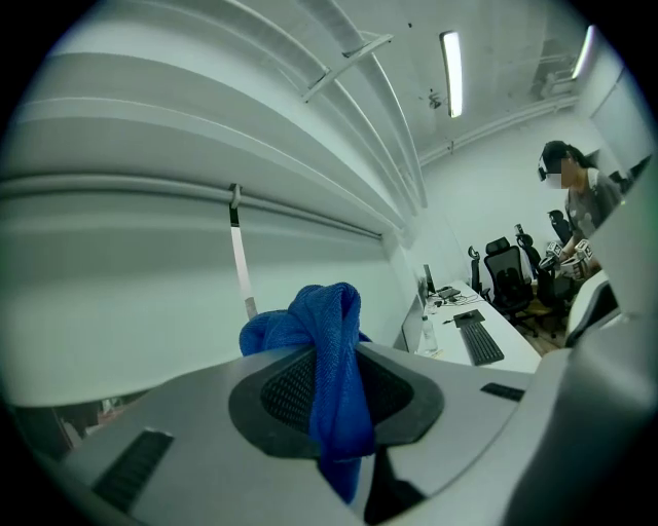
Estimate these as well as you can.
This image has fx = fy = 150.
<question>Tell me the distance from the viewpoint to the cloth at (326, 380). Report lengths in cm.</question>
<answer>8.9 cm</answer>
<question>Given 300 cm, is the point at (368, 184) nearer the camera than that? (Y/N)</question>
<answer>Y</answer>
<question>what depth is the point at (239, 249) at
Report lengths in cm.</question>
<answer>52.8 cm</answer>
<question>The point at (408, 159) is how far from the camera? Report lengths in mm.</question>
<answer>1022 mm</answer>
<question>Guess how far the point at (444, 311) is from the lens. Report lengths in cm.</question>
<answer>123.1 cm</answer>
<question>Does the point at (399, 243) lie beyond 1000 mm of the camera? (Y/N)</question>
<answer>Y</answer>
